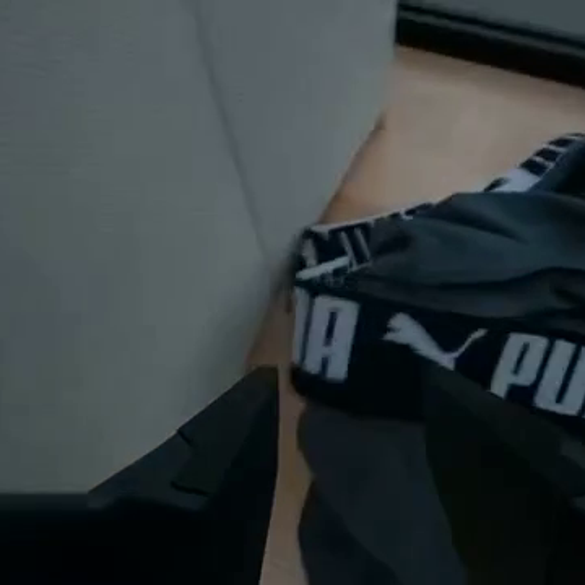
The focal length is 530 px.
Relative to the jaws, the side-to-side position of the white lettered waistband seen at (556, 351) is 7.2 cm right.
Only counting the approach direction, the white lettered waistband seen at (556, 351) is forward of the fingertip plane by 5.7 cm.
